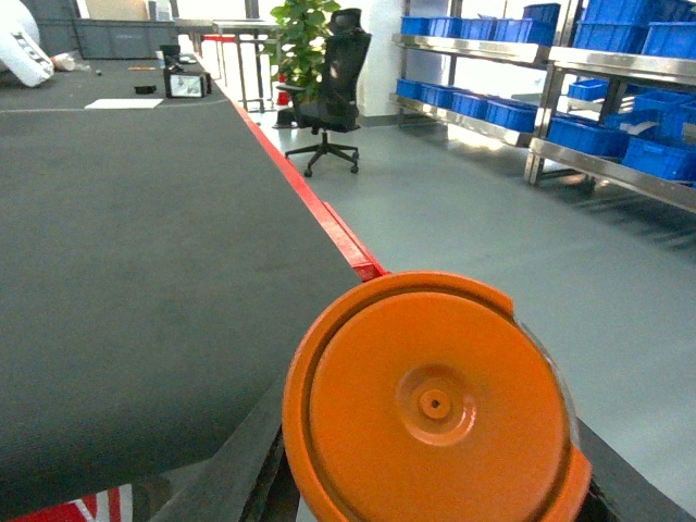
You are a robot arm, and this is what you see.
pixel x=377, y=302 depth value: 6.9 centimetres.
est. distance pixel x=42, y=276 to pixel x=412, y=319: 60.4 centimetres.
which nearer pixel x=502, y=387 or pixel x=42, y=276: Pixel x=502, y=387.
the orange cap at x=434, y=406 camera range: 6.6 centimetres.
